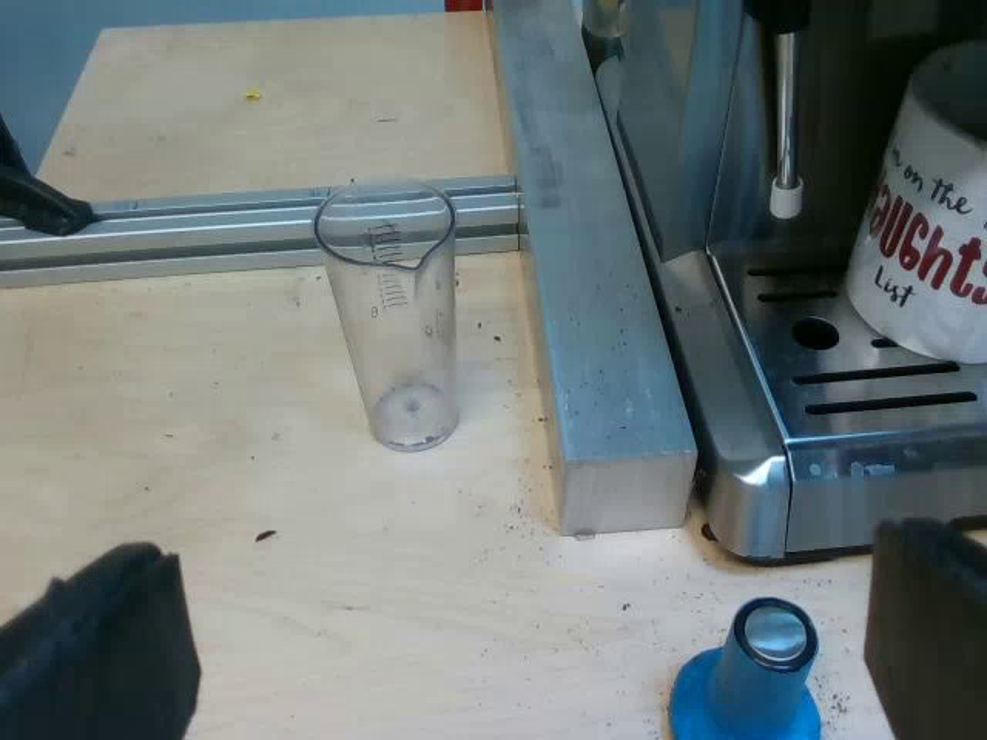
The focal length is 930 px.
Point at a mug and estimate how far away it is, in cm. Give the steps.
Location: (926, 232)
Endpoints: (916, 70), (916, 352)
Apparent size = 352 - 70 = 282 px
Actual size: about 10.4 cm
Depth = focal length * actual size / apparent size = 930 * 10.4 / 282 = 34.3 cm
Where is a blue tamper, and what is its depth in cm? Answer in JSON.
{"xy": [764, 679], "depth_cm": 26.9}
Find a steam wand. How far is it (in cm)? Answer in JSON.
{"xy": [785, 108], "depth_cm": 35.8}
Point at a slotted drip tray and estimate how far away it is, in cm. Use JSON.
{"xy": [864, 393], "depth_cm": 35.2}
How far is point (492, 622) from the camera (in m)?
0.35
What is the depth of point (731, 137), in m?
0.38
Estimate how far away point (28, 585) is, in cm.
36.5
